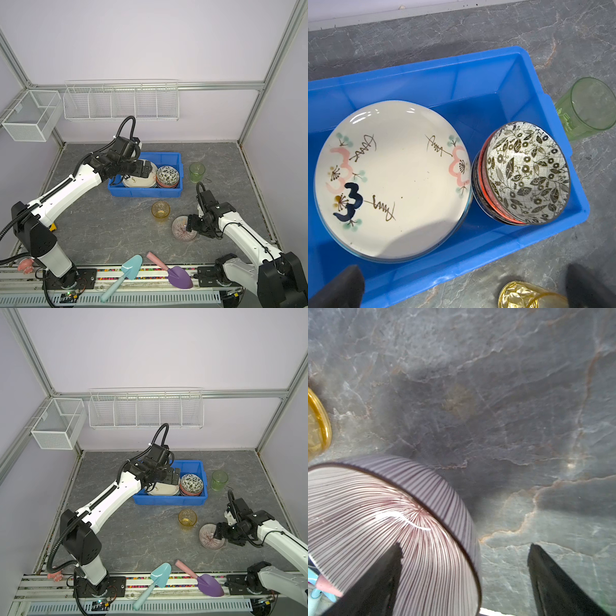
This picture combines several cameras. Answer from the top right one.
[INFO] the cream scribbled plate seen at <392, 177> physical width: 0.200 m
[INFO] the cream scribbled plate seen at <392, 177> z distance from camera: 0.287 m
